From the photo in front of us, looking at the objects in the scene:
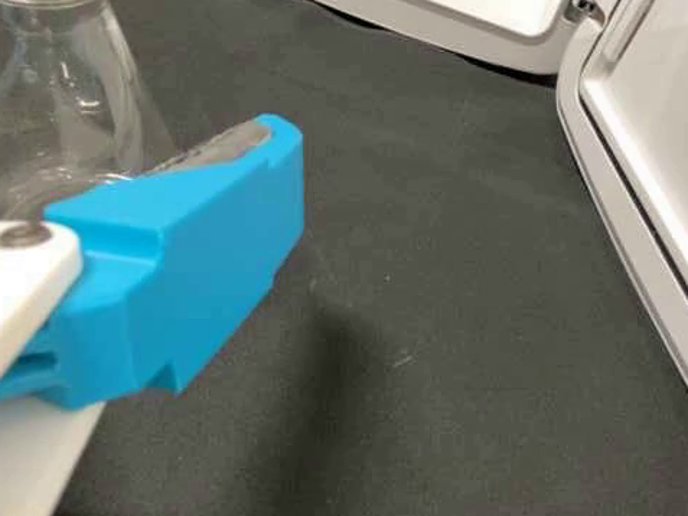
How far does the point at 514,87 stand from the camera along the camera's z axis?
37.4 centimetres

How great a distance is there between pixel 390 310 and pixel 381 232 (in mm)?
43

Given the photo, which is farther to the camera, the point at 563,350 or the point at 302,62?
the point at 302,62

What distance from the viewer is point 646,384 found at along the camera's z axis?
9.77 inches

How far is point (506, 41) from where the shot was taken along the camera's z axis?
14.66 inches

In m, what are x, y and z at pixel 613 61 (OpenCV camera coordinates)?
(0.133, -0.098, 0.312)

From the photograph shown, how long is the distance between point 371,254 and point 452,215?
50 millimetres

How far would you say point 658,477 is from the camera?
222 millimetres

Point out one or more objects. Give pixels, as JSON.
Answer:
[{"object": "flask", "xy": [45, 77]}]

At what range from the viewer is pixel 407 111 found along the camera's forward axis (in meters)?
0.343

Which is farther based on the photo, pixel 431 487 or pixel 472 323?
pixel 472 323

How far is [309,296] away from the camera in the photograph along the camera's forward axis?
249 mm

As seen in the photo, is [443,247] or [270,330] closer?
[270,330]

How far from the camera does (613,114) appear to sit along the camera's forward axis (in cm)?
30.9

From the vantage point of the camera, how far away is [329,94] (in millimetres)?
342

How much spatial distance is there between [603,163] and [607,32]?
0.216ft

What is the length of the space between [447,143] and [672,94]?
105 millimetres

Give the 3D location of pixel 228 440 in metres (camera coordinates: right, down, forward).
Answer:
(-0.037, 0.059, 0.205)
